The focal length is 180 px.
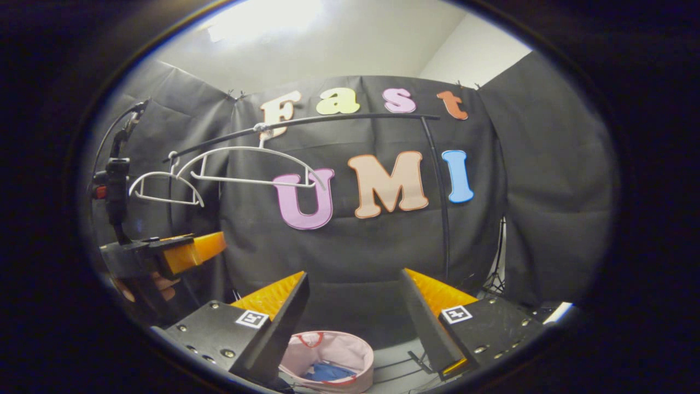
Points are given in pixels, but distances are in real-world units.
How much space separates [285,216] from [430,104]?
41.95 inches

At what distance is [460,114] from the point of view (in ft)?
2.604

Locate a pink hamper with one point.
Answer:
(350,349)

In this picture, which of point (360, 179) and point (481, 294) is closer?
point (360, 179)

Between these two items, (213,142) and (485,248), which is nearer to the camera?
(213,142)

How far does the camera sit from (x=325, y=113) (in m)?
0.826

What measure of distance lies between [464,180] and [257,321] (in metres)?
0.951

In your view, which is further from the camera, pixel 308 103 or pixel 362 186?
pixel 308 103

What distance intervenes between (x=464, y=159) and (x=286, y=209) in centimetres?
94.3

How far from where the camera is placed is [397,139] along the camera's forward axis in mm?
779

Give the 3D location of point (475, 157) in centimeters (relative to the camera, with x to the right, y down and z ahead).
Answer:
(69.2, -27.4, 76.6)

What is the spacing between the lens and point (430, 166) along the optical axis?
2.507 ft

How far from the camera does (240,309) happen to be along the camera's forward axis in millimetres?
64

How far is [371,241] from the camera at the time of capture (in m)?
0.754

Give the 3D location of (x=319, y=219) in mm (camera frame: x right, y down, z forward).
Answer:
(-141, 89, 757)

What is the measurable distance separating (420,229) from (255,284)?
0.909m

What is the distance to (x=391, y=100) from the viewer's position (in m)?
0.828

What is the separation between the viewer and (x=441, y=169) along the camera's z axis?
2.500 feet
